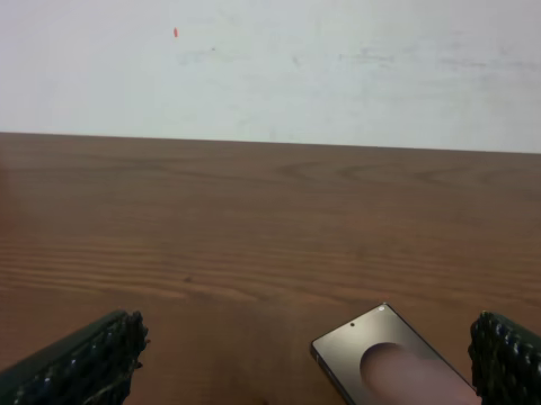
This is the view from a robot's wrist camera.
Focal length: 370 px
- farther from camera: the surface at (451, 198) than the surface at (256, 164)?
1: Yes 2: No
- 2
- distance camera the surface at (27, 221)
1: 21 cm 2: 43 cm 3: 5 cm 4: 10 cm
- 2
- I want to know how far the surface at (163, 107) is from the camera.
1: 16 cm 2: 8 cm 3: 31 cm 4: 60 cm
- 4
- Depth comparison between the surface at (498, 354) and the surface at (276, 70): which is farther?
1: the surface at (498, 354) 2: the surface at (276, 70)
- 2
